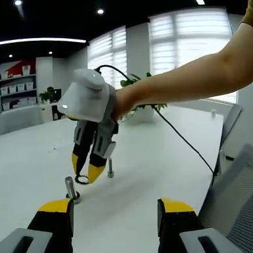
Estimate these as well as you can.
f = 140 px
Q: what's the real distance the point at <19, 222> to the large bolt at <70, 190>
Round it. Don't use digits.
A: Fifteen centimetres
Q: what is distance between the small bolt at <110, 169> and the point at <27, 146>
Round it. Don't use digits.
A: Fifty centimetres
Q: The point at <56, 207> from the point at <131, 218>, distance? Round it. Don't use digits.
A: Twenty-two centimetres
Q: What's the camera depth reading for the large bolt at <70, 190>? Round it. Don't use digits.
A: Twenty-six centimetres
